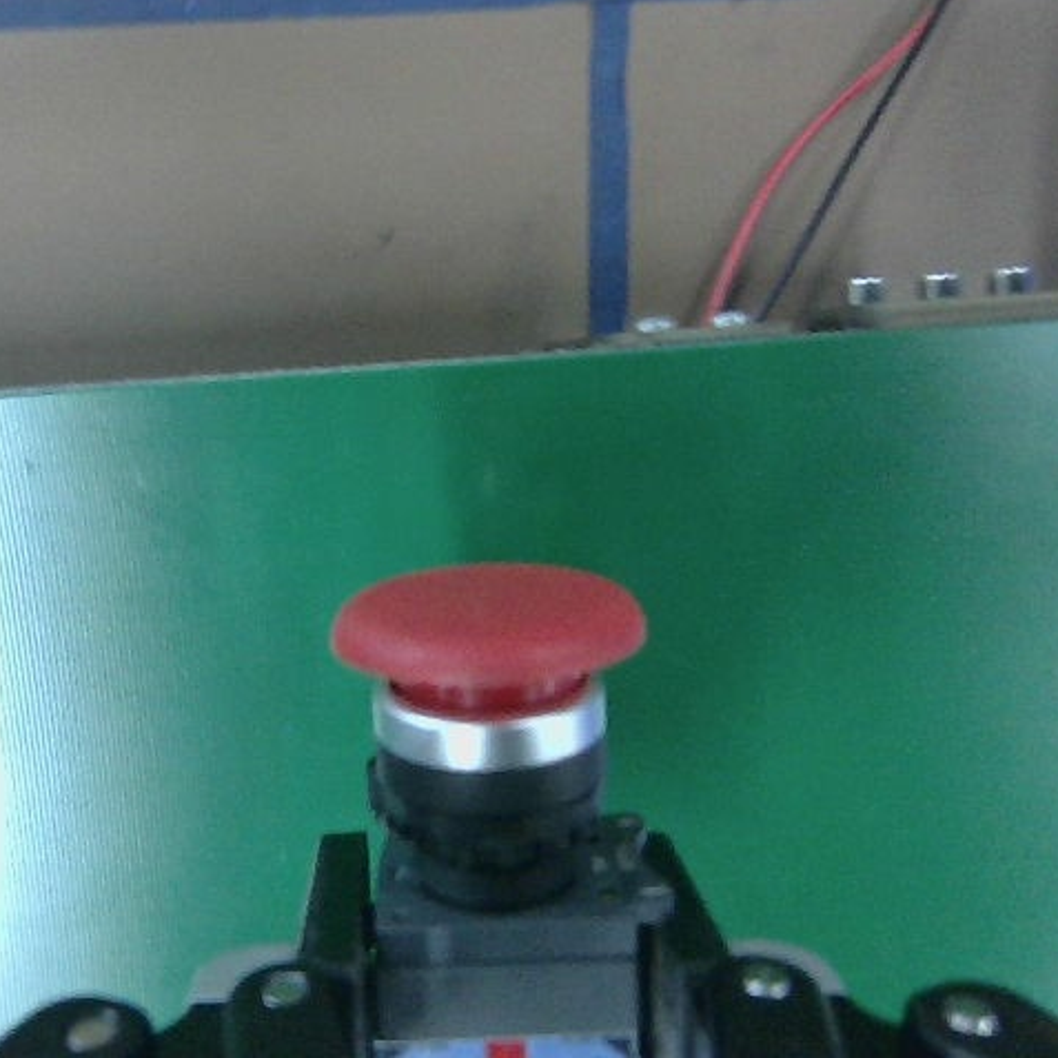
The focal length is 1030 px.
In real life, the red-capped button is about 4.4 centimeters long.
